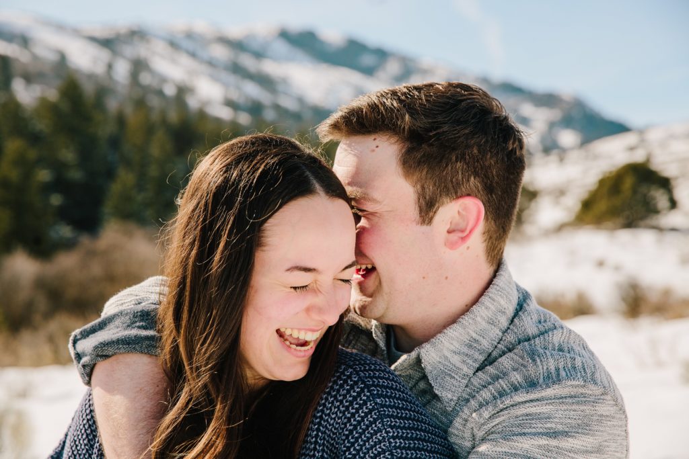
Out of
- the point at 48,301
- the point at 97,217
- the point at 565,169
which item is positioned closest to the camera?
the point at 48,301

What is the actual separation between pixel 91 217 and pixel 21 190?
226 inches

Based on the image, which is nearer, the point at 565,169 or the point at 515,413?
the point at 515,413

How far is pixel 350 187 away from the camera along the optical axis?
7.54 ft

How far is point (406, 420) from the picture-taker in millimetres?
1688

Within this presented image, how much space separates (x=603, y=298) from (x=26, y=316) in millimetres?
14587

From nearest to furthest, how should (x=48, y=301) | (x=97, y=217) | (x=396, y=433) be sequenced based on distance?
(x=396, y=433)
(x=48, y=301)
(x=97, y=217)

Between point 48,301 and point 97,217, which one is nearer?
point 48,301

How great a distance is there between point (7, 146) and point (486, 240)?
75.5ft

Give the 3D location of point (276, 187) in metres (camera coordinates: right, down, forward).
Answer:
(-0.22, -0.13, 1.74)

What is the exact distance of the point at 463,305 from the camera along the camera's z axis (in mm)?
2277

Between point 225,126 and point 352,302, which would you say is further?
point 225,126

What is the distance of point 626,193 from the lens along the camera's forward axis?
19625 millimetres

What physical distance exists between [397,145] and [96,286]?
657 inches

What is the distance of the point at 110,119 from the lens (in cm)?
3119

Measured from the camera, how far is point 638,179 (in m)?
19.5

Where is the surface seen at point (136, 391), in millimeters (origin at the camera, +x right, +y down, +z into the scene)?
(-670, 524, 1752)

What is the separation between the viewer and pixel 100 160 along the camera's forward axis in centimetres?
2650

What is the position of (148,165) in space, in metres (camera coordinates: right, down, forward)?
(-9.64, -3.14, 26.66)

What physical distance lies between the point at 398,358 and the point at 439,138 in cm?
99

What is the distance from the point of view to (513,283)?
2.27 meters

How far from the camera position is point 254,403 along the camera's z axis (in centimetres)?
202

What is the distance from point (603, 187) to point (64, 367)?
19114mm
